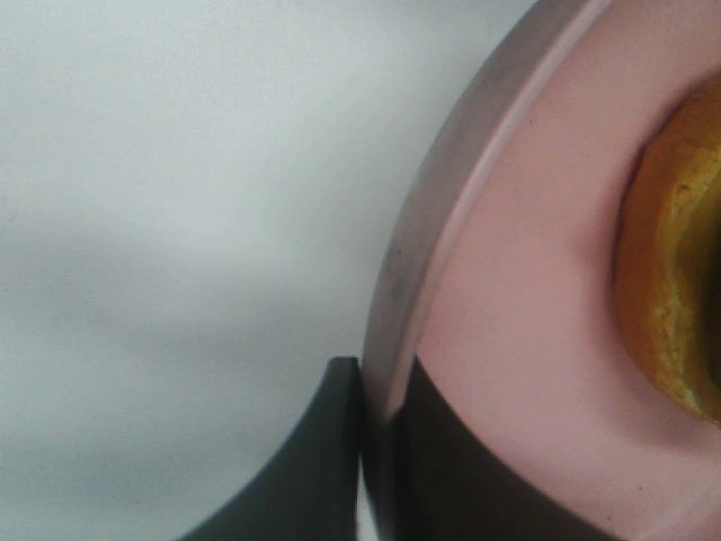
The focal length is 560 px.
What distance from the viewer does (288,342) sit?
0.23 meters

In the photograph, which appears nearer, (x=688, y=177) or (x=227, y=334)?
(x=688, y=177)

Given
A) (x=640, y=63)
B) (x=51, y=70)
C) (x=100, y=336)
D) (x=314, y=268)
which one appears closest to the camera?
(x=640, y=63)

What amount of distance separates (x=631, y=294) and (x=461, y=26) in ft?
0.47

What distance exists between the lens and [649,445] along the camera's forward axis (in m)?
0.16

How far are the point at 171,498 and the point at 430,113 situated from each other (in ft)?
0.62

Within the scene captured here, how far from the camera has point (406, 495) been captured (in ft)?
0.27

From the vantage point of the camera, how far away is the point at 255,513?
0.07 metres

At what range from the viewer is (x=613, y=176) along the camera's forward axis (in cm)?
12.9

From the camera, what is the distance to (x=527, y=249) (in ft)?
0.41

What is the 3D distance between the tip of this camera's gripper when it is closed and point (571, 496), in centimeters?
7.0

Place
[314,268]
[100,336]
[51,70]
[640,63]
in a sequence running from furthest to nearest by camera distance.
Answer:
1. [314,268]
2. [100,336]
3. [51,70]
4. [640,63]

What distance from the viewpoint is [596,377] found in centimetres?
14.3

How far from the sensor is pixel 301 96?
0.693 feet

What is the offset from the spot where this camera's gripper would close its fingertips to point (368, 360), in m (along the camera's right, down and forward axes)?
(0.001, -0.012, -0.021)

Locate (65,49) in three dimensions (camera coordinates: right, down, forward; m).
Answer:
(-0.091, -0.062, 0.175)

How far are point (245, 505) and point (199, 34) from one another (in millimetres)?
166

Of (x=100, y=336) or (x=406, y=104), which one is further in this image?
(x=406, y=104)

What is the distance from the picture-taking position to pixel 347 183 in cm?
22.8

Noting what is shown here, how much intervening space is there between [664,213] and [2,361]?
20.2cm

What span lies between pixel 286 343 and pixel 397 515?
144 millimetres

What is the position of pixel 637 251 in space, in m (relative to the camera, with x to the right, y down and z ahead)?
(0.064, 0.001, 0.131)

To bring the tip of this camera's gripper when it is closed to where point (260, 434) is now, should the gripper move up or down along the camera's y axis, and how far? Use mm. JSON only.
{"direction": "down", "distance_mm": 47}

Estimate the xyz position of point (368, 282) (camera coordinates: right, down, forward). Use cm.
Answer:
(0.3, 1.4, 24.5)

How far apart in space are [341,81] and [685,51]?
0.12 metres

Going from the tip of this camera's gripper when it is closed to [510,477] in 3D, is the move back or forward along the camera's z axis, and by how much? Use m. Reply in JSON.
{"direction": "back", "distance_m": 0.046}
